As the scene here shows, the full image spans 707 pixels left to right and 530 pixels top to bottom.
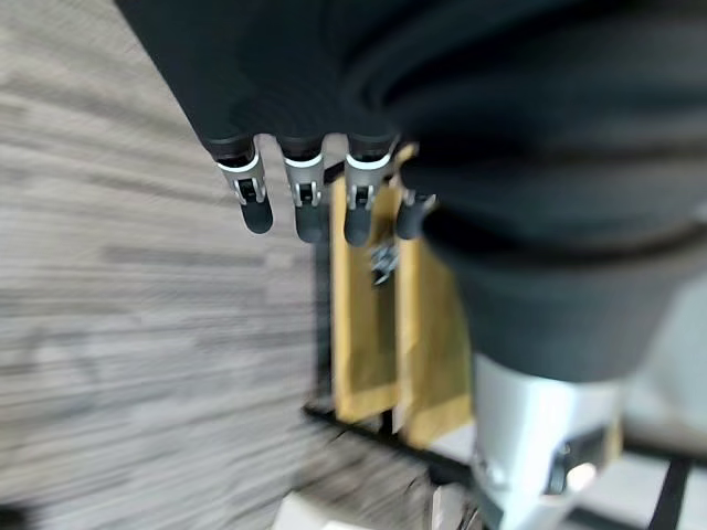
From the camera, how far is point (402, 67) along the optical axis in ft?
0.176

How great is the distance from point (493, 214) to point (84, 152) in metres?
0.672

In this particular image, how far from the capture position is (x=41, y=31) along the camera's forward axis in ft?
1.611

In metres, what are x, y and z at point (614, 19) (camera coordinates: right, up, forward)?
(0.026, 0.027, 0.035)

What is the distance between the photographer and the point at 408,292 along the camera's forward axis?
61.9cm

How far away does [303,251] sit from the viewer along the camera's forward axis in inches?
32.23

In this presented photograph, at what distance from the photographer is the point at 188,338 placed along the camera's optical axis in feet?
2.024

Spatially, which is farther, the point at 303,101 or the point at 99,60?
the point at 99,60

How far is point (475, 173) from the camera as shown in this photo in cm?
6.0

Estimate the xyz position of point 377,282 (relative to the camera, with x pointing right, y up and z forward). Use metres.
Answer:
(0.037, 0.008, 0.814)

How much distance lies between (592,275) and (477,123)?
1.33 inches

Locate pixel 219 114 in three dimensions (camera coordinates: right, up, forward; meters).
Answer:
(-0.034, 0.041, 0.082)

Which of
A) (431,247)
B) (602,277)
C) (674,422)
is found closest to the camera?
(602,277)

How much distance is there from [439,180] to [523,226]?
1.8 centimetres

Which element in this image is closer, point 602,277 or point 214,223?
point 602,277

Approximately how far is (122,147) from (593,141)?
2.287ft

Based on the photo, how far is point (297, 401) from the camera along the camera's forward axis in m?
0.777

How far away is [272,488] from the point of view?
71.8 centimetres

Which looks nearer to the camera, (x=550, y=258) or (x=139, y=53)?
(x=550, y=258)

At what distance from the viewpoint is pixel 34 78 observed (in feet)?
1.590

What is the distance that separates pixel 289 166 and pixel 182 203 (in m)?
0.571

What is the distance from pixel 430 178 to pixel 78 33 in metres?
0.747

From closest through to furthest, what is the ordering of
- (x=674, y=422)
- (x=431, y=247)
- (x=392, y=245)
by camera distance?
(x=431, y=247), (x=674, y=422), (x=392, y=245)
